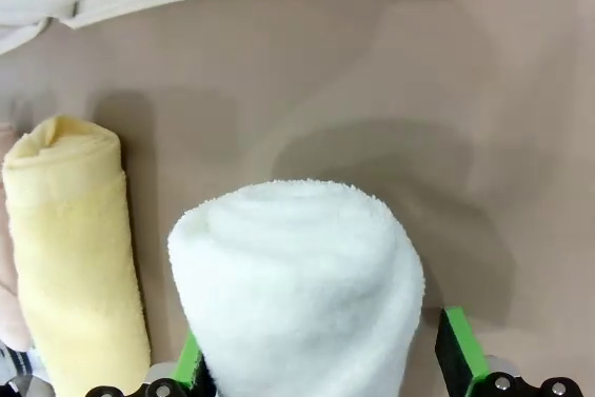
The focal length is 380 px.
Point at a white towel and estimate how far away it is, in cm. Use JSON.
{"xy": [300, 301], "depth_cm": 9.3}
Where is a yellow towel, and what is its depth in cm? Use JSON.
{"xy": [74, 250], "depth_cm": 17.2}
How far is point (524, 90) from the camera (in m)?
0.12
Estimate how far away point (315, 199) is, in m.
0.11
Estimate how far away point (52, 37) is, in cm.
21.8
